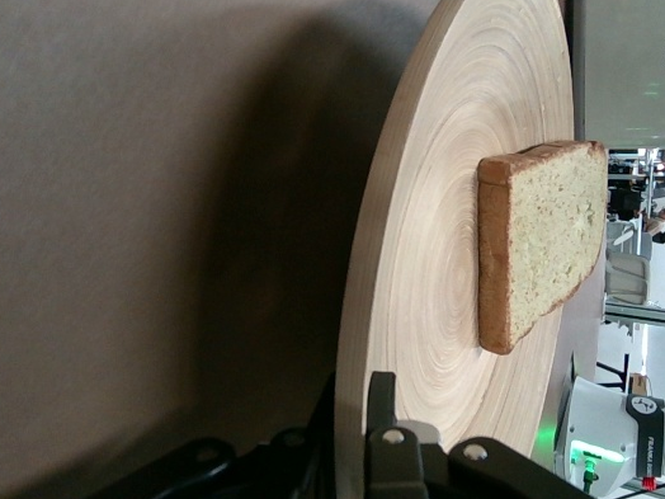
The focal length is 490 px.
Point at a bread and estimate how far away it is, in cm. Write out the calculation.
Position in the image: (539, 240)
Edge pixels: (542, 144), (542, 315)
Size in pixels = 315 - 144 = 171 px
Physical size ≈ 10.6 cm
Depth = focal length × physical size / size in pixels = 490 × 10.6 / 171 = 30.4 cm
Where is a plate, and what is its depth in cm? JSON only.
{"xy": [438, 224], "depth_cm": 23.2}
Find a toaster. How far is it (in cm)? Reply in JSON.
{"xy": [647, 46], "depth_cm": 58.4}
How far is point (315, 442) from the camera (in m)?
0.12
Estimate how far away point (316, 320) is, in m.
0.20
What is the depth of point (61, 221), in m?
0.11
